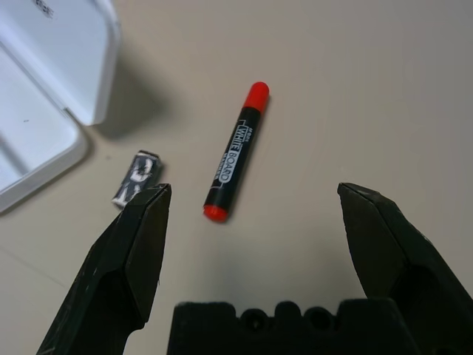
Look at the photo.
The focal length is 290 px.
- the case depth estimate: 19.1 cm
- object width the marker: 1.6 cm
